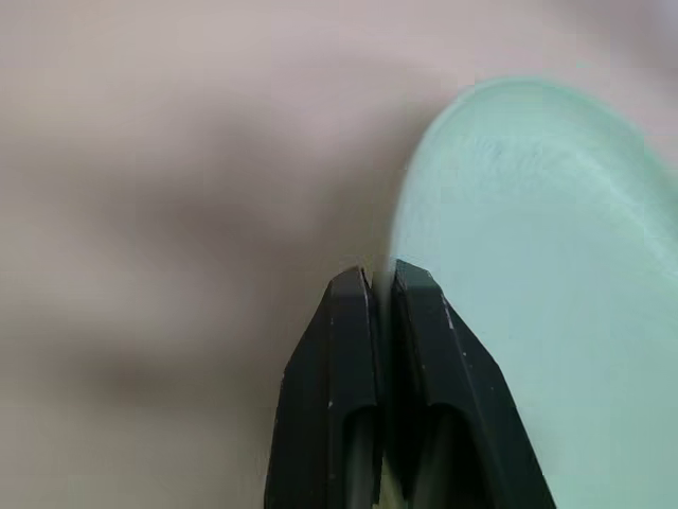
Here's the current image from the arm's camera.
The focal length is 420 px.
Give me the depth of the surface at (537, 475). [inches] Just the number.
2.2
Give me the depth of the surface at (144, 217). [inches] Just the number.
4.5
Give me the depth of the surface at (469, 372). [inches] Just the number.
2.5
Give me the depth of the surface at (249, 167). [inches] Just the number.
5.2
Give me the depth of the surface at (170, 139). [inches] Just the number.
5.0
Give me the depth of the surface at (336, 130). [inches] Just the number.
6.0
